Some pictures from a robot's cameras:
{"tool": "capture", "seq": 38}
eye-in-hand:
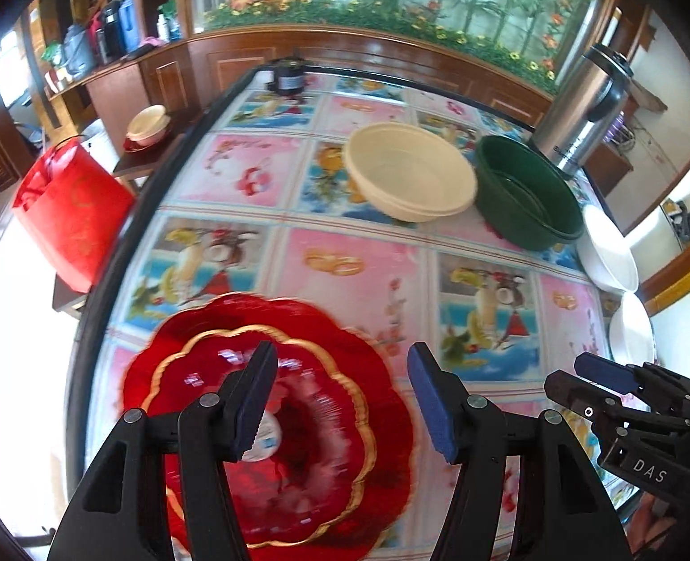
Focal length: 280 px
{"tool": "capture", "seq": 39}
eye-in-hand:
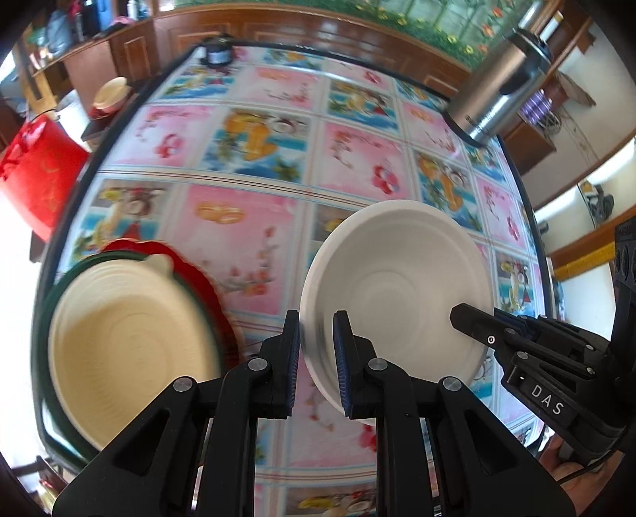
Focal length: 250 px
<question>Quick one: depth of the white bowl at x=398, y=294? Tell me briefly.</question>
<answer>Somewhere near 16.9 centimetres.</answer>
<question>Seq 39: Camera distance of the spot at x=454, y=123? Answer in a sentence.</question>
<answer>It's about 38.6 centimetres away.</answer>
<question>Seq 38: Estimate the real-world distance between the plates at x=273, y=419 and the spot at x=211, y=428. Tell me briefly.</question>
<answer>About 12.8 centimetres apart.</answer>
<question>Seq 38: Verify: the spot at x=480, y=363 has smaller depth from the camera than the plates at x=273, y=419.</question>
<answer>No</answer>
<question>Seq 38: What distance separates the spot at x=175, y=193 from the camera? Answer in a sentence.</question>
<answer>The spot at x=175, y=193 sits about 26.3 centimetres away.</answer>
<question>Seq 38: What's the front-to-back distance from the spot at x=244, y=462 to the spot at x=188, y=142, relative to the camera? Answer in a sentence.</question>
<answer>My estimate is 14.4 centimetres.</answer>
